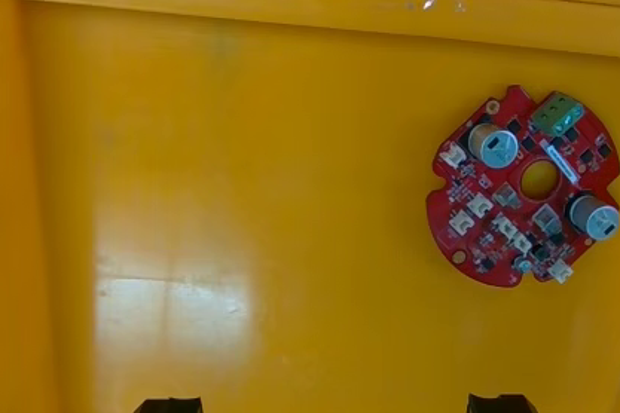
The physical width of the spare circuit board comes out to 9.2 centimetres.
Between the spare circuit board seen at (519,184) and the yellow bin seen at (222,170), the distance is 13.1 centimetres.
